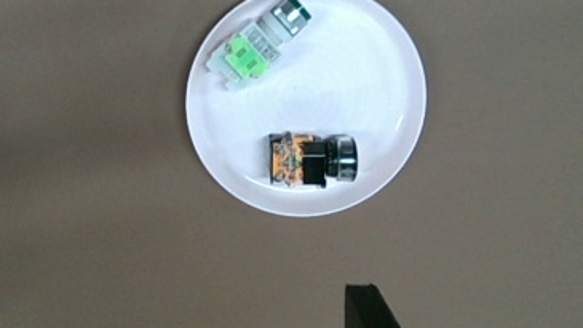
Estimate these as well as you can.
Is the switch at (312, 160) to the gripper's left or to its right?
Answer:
right
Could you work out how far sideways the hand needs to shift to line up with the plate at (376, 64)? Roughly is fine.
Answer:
right 15 centimetres
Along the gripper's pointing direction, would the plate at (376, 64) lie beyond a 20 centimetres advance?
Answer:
yes
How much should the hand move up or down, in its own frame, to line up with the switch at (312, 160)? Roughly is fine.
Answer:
down 4 centimetres
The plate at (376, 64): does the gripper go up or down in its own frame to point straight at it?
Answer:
up
